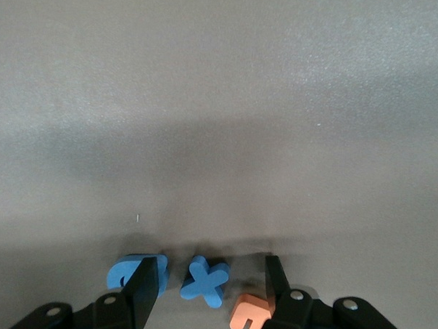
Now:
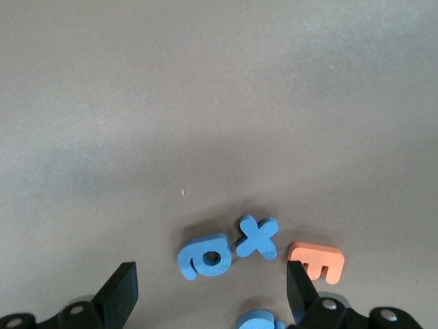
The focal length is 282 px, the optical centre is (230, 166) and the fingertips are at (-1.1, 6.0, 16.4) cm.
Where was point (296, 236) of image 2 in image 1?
[246, 288]
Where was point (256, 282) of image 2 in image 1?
[197, 327]
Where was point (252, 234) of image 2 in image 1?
[200, 279]
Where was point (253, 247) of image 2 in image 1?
[199, 291]
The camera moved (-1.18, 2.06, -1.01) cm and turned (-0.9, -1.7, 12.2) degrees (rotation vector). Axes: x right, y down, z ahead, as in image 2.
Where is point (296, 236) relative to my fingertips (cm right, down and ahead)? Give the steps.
In image 1: (246, 288)
Lens distortion: small
Corrected for the turn = (246, 288) rotated by (0.9, 1.7, -12.2) degrees = (279, 276)
Disparity in y = 276 - 236 = 40 px
Pixels from centre = 276 - 166 = 110 px
Depth = (focal length * move down - pixels from centre * move ahead) / disparity = (282 * 2.06 - 110 * (-1.01)) / 40 = (580.92 - (-111.1)) / 40 = 692.02 / 40 = 17.3 cm
Right of the camera = (x - centre x) * depth / focal length = (296 - 230) * 17.3 / 282 = 4.0 cm
Down from the camera = (y - centre y) * depth / focal length = (236 - 166) * 17.3 / 282 = 4.3 cm
Offset = (right, down, depth) - fingertips = (4.0, 4.3, 17.3) - (-1.1, 6.0, 16.4) = (5.1, -1.7, 0.9) cm
Between the fingers? no
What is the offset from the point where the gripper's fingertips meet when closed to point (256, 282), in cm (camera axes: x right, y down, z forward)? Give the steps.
In image 1: (197, 327)
Lens distortion: small
Corrected for the turn = (197, 327) rotated by (0.9, 1.7, -12.2) degrees = (240, 323)
Disparity in y = 323 - 282 = 41 px
Pixels from centre = 323 - 166 = 157 px
Depth = (focal length * move down - pixels from centre * move ahead) / disparity = (282 * 2.06 - 157 * (-1.01)) / 41 = (580.92 - (-158.57)) / 41 = 739.49 / 41 = 18.0 cm
Right of the camera = (x - centre x) * depth / focal length = (256 - 230) * 18.0 / 282 = 1.7 cm
Down from the camera = (y - centre y) * depth / focal length = (282 - 166) * 18.0 / 282 = 7.4 cm
Offset = (right, down, depth) - fingertips = (1.7, 7.4, 18.0) - (-1.1, 6.0, 16.4) = (2.8, 1.4, 1.6) cm
Between the fingers? maybe
